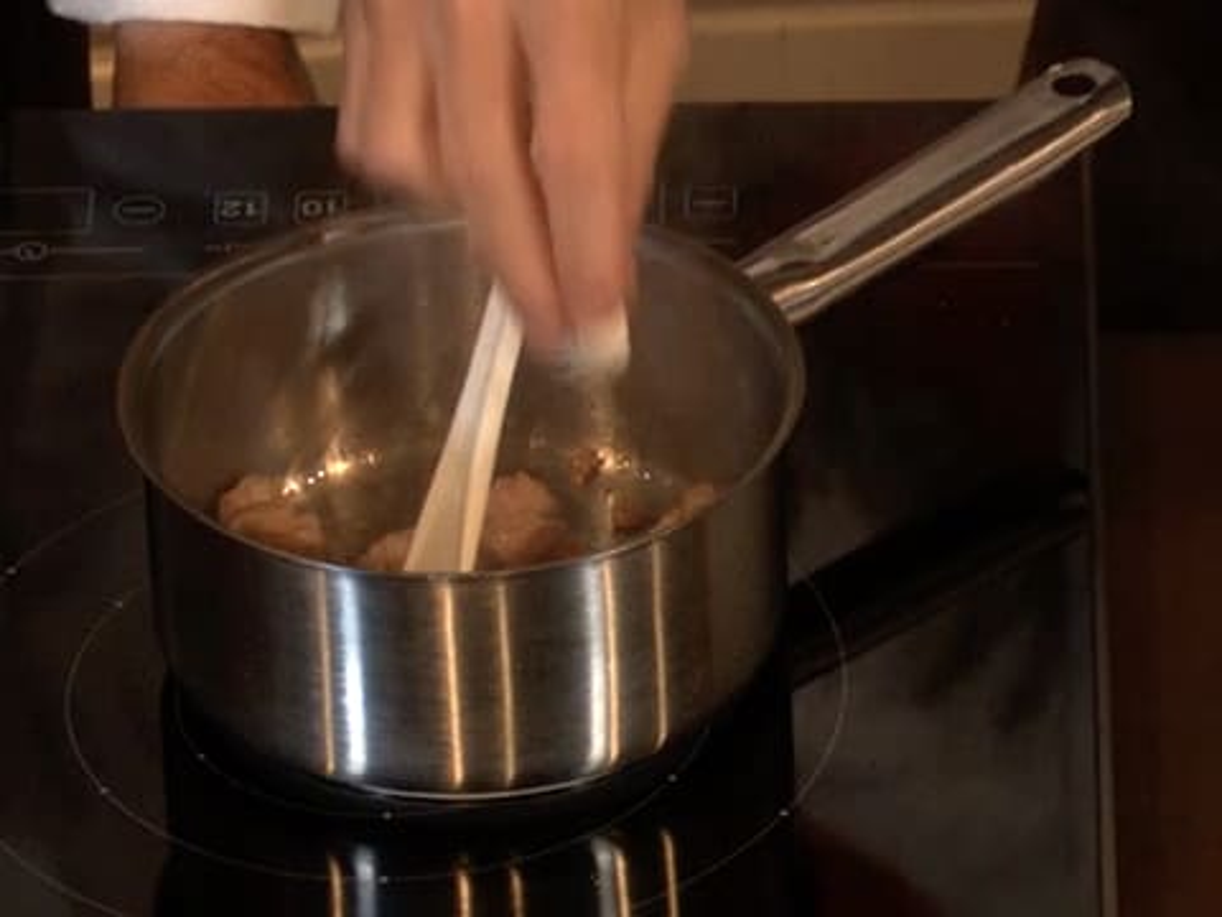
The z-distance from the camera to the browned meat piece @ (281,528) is 40 inches.
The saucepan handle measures 1 inch across.
